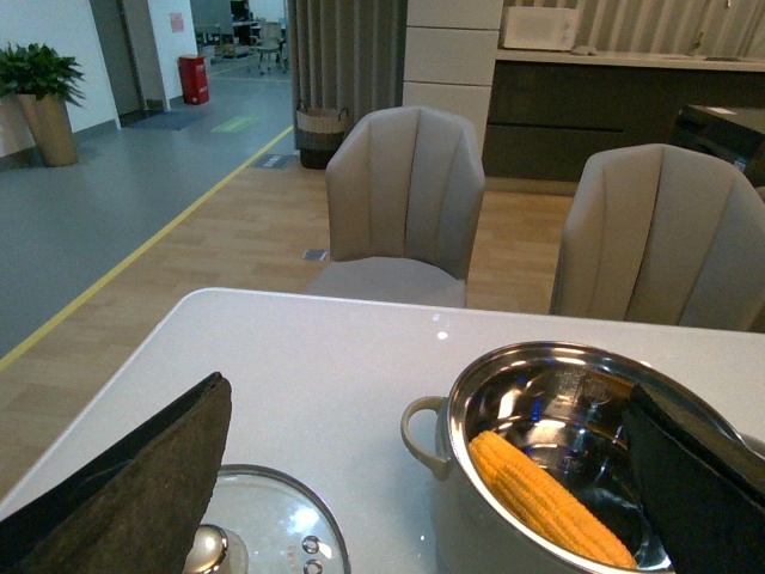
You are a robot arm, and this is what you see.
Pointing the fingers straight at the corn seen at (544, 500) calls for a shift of eleven centimetres to the right and twenty-three centimetres down.
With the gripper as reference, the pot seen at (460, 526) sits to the right.
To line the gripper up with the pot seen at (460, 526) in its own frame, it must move twenty-seven centimetres down.
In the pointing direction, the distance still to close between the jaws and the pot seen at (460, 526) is fifteen centimetres.
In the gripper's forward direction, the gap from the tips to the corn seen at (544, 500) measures fourteen centimetres.
